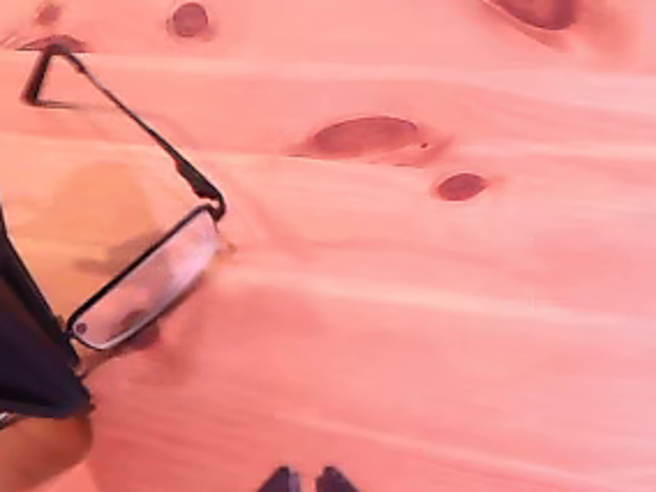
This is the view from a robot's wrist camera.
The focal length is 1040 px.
Please tell me whether the surface at 419,142 or the surface at 86,112 is farther from the camera. Answer in a sentence. The farther one is the surface at 86,112.
Kindly provide the distance between the surface at 419,142 and the surface at 250,306. Answer in a sentence. It's about 7.7 cm.
20 cm — is the surface at 250,306 closer than that to the camera? no
So how far away from us is the surface at 86,370 in this picture? Answer in a sentence. The surface at 86,370 sits about 29.3 cm away.
From this vantage point, how far off is the surface at 525,234? Tell me briefly. Roughly 29.1 cm.
Could you work out the distance between the surface at 86,370 and the surface at 652,398? Tell me briefly. Straight line: 15.2 cm.
distance from camera to the surface at 652,398? Answer in a sentence. It's 24.7 cm away.
Can you tell how far the surface at 458,430 is from the camera? Answer in a sentence. The camera is 25.3 cm from the surface at 458,430.
